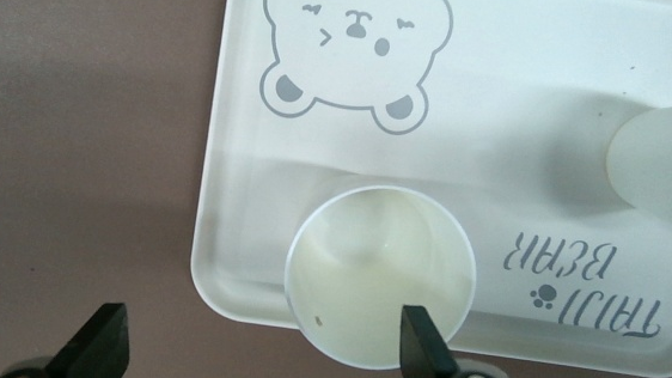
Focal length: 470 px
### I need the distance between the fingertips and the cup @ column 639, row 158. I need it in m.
0.211

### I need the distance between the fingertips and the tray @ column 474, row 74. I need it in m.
0.179

